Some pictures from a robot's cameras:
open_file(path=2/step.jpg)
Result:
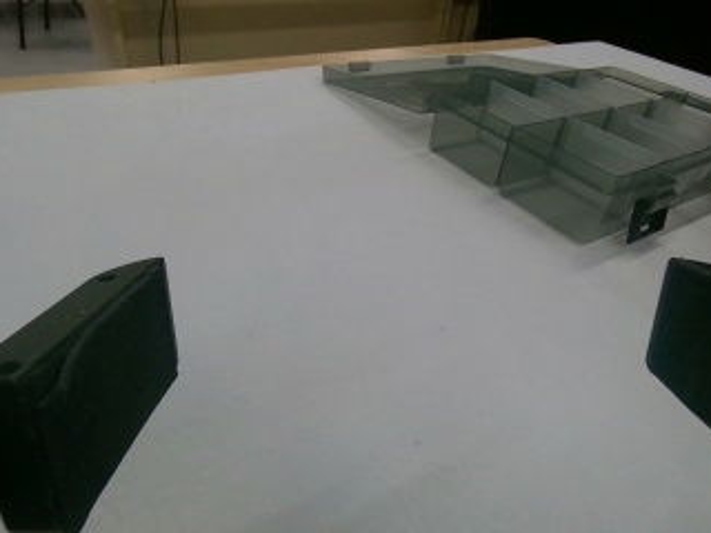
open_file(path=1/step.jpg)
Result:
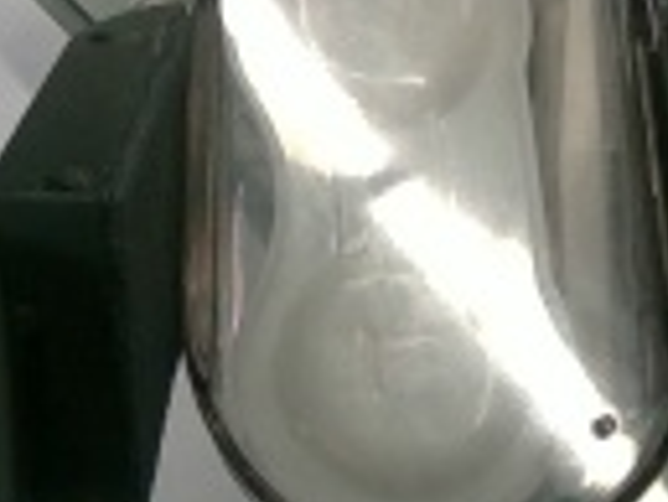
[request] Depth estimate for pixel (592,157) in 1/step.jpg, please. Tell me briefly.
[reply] It's 9 centimeters away.
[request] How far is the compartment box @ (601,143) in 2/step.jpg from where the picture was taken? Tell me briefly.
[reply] 27 centimeters.
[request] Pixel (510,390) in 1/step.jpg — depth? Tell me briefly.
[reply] Close to 9 centimeters.
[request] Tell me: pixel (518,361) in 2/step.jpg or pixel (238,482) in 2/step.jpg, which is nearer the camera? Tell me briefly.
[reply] Pixel (238,482) in 2/step.jpg sits closer.
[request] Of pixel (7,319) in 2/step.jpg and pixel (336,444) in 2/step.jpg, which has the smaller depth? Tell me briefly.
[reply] Closer: pixel (336,444) in 2/step.jpg
